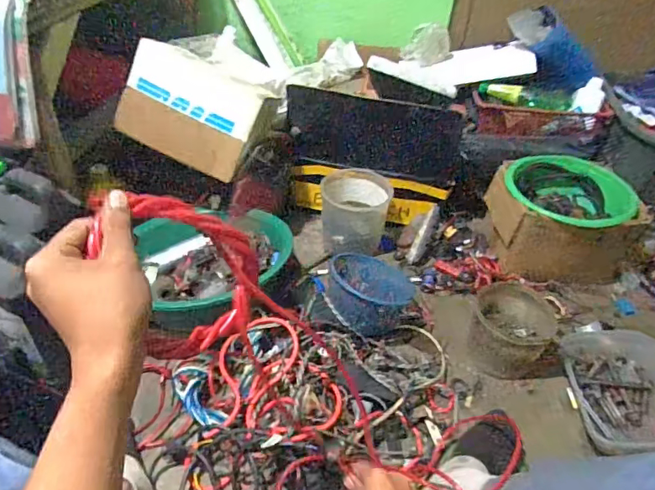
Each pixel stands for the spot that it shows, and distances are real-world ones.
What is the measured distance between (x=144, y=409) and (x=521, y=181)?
92.0cm

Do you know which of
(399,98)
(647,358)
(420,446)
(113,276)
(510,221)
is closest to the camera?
(113,276)

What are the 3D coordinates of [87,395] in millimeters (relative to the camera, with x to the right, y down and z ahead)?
(-151, 95, 311)

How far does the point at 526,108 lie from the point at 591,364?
1.969 ft

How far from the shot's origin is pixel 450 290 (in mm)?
1078

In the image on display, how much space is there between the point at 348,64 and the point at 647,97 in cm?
72.3

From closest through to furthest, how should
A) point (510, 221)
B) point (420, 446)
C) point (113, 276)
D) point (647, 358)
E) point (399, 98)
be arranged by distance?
1. point (113, 276)
2. point (420, 446)
3. point (647, 358)
4. point (510, 221)
5. point (399, 98)

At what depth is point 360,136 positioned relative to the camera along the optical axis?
1.196 metres

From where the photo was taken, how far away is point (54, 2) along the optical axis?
2.594 feet

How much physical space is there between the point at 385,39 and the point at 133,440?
1115mm

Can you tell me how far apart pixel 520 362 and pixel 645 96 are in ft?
2.395

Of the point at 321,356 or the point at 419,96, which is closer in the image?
the point at 321,356

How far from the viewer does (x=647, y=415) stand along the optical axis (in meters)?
0.870

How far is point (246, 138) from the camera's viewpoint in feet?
3.159

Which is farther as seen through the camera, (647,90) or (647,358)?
(647,90)

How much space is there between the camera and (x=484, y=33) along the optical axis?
1.218m

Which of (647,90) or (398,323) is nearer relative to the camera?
(398,323)

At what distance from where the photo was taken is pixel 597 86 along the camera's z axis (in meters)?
1.124

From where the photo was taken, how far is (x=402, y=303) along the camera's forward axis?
40.67 inches

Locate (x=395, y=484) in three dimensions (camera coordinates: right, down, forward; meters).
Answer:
(0.069, 0.245, 0.503)

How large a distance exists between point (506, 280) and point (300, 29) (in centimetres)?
85.7

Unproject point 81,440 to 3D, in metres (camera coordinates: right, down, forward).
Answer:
(-0.149, 0.119, 0.300)

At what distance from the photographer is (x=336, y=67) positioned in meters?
1.290
